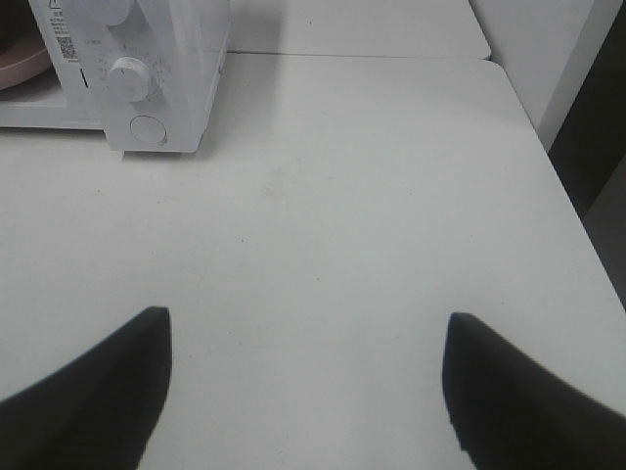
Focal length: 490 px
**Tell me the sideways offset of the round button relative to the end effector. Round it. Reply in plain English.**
0.16m left or so.

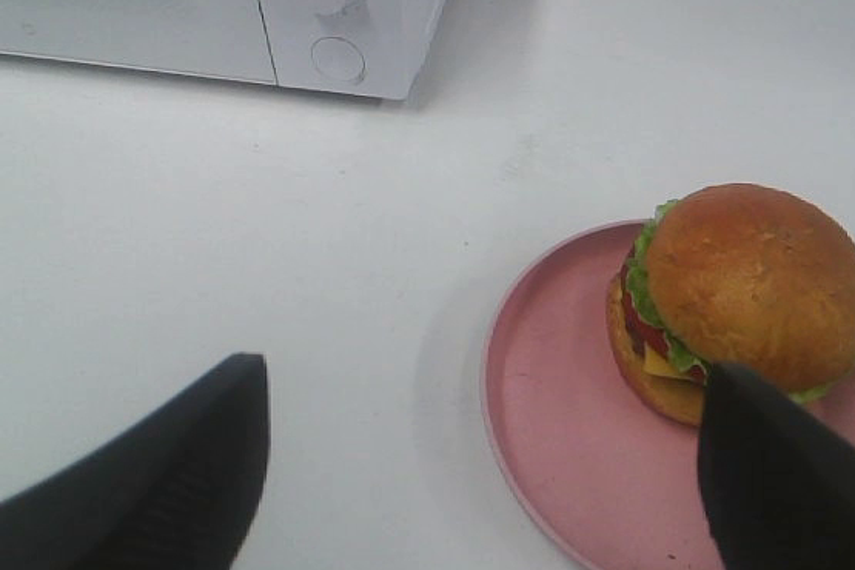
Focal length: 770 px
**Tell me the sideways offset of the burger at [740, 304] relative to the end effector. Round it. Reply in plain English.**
0.10m right or so.

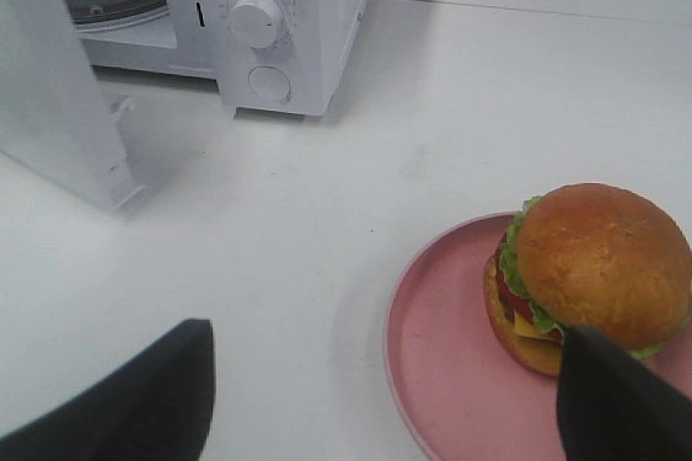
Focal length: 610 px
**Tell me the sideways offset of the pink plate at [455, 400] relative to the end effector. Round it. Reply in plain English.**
0.04m right or so.

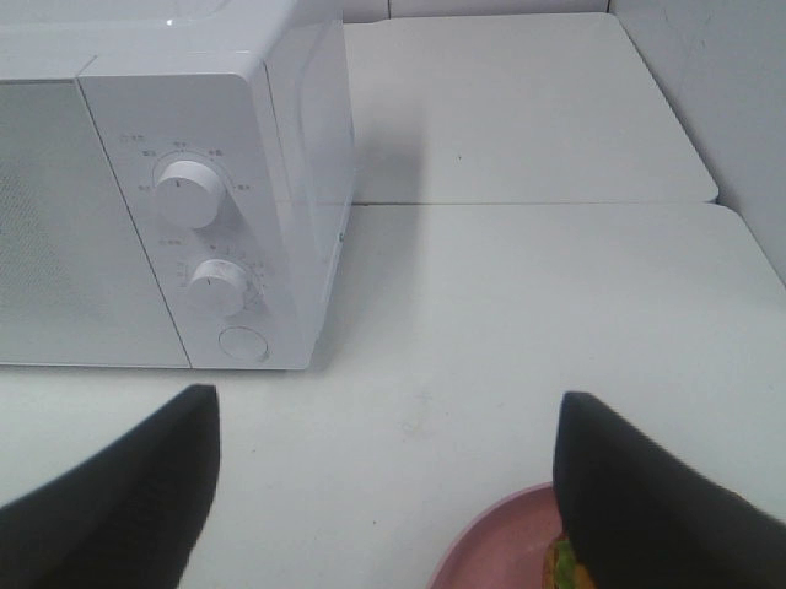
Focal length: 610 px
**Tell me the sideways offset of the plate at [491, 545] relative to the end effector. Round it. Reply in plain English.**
0.06m right or so.

